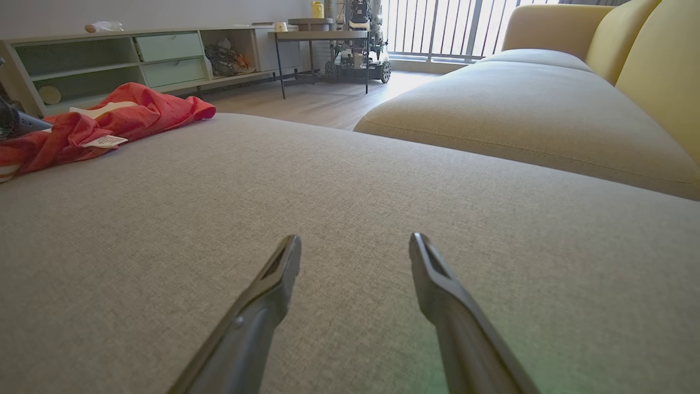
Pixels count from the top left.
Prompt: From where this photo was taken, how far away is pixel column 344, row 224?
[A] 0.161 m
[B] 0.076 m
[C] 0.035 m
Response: A

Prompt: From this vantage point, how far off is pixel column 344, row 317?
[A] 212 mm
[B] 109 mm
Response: B

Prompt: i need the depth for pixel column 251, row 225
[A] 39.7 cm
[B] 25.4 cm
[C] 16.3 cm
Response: C

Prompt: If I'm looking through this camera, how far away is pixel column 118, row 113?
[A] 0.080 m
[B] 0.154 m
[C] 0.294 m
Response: C

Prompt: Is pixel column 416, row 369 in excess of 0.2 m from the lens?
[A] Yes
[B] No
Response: B

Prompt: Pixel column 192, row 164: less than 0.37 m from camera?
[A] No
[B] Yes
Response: B

